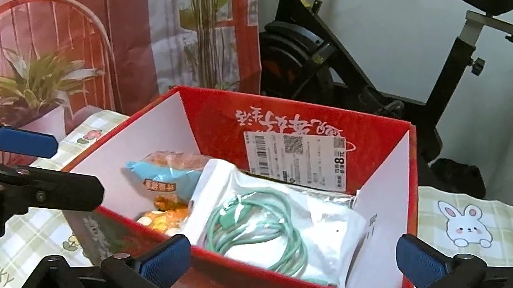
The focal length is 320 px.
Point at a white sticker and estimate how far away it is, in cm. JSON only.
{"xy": [302, 159], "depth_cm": 39.0}
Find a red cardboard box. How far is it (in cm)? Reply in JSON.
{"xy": [187, 119], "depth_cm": 41.5}
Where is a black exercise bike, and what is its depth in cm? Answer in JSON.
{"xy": [300, 51], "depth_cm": 102.0}
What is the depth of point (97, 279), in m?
0.071
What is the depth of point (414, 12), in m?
1.007
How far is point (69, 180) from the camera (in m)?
0.125
